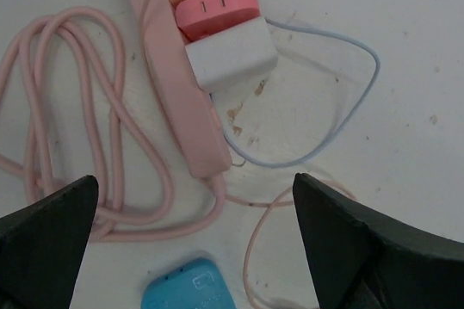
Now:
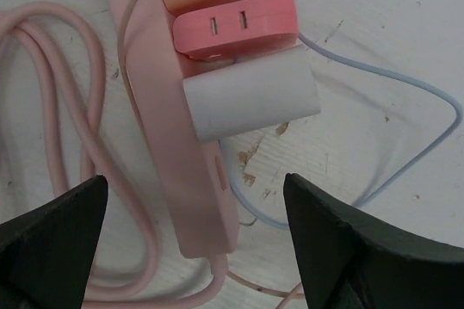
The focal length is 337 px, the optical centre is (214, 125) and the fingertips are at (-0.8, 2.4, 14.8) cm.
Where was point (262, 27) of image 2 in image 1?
[235, 5]
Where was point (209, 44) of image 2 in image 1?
[201, 18]
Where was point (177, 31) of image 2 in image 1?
[179, 13]
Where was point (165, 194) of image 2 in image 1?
[177, 135]
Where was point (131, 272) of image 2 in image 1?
[152, 207]
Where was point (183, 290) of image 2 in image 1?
[194, 216]
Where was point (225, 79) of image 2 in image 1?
[214, 41]
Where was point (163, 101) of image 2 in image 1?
[172, 63]
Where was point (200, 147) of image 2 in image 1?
[199, 93]
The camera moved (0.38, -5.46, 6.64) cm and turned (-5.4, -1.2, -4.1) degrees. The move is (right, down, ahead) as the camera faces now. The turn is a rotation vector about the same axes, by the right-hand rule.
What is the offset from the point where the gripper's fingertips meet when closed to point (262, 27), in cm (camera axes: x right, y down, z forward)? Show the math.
In image 1: (235, 5)
Lens distortion: small
Without the rotation = (235, 5) rotated by (5.4, 1.2, 4.1) degrees = (253, -30)
Disparity in y = -30 - 27 = -57 px
Pixels from centre = -30 - 125 = -155 px
Depth = (focal length · move down - pixels from centre · move ahead) / disparity = (337 · (-5.46) - (-155) · 6.64) / (-57) = (-1840.02 - (-1029.2)) / (-57) = -810.82 / (-57) = 14.2 cm
Right of the camera = (x - centre x) · depth / focal length = (262 - 214) · 14.2 / 337 = 2.0 cm
Down from the camera = (y - centre y) · depth / focal length = (27 - 125) · 14.2 / 337 = -4.1 cm
Offset = (right, down, depth) - fingertips = (2.0, -4.1, 14.2) - (-0.8, 2.4, 14.8) = (2.8, -6.5, -0.6) cm
Between the fingers? no
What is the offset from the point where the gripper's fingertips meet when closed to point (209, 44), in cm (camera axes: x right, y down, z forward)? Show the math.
In image 1: (201, 18)
Lens distortion: small
Without the rotation = (201, 18) rotated by (5.4, 1.2, 4.1) degrees = (217, -19)
Disparity in y = -19 - 44 = -63 px
Pixels from centre = -19 - 125 = -144 px
Depth = (focal length · move down - pixels from centre · move ahead) / disparity = (337 · (-5.46) - (-144) · 6.64) / (-63) = (-1840.02 - (-956.16)) / (-63) = -883.86 / (-63) = 14.0 cm
Right of the camera = (x - centre x) · depth / focal length = (209 - 214) · 14.0 / 337 = -0.2 cm
Down from the camera = (y - centre y) · depth / focal length = (44 - 125) · 14.0 / 337 = -3.4 cm
Offset = (right, down, depth) - fingertips = (-0.2, -3.4, 14.0) - (-0.8, 2.4, 14.8) = (0.6, -5.8, -0.8) cm
Between the fingers? no
